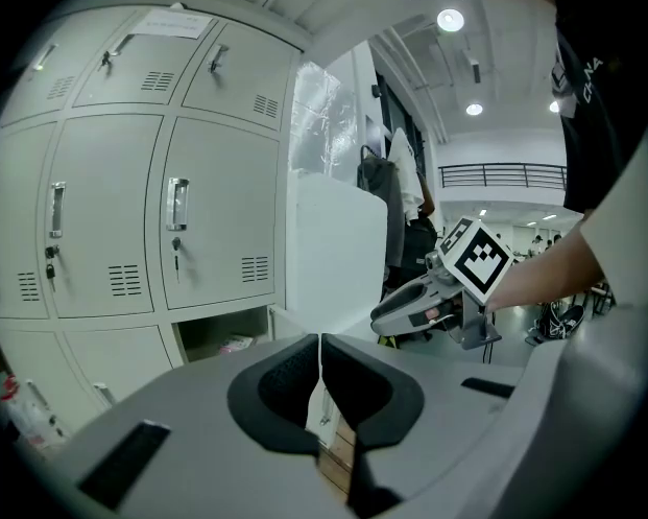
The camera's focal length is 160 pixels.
<question>For this image, determine the depth of the point at (200, 218).</question>
<answer>roughly 28.2 centimetres</answer>
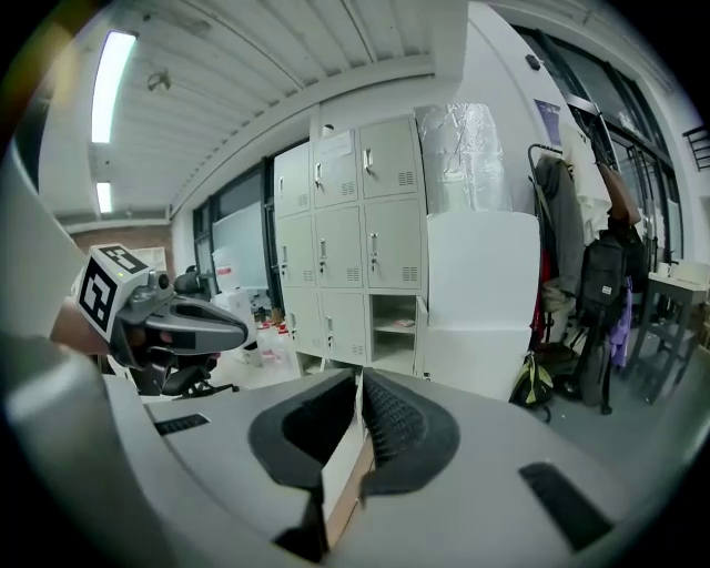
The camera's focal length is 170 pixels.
<question>For this image, determine the depth of the point at (439, 240).</question>
<answer>roughly 66.9 centimetres</answer>
